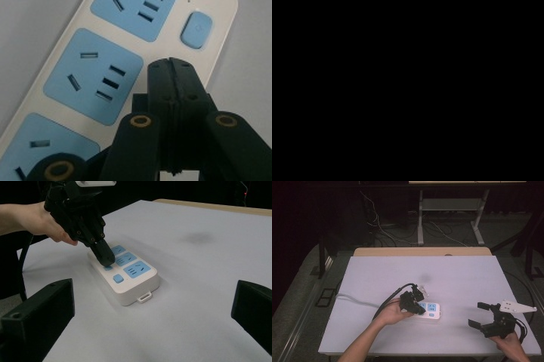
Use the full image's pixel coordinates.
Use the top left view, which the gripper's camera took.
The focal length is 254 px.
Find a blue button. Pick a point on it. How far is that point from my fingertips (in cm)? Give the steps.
Where the fingertips would meet: pixel (166, 79), depth ~ 11.4 cm
Blue button: pixel (196, 29), depth ~ 12.3 cm
Forward = object depth - fingertip depth = 12.3 - 11.4 = 0.9 cm
Right of the fingertips ~ 1.6 cm
Down from the fingertips ~ -2.4 cm
Total distance = sqrt(forward**2 + right**2 + down**2) = sqrt(0.9**2 + 1.6**2 + (-2.4)**2) = 3.0 cm
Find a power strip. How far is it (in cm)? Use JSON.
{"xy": [90, 72], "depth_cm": 11.3}
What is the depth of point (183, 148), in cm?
7.6
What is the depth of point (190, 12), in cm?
12.5
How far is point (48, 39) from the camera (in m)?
0.143
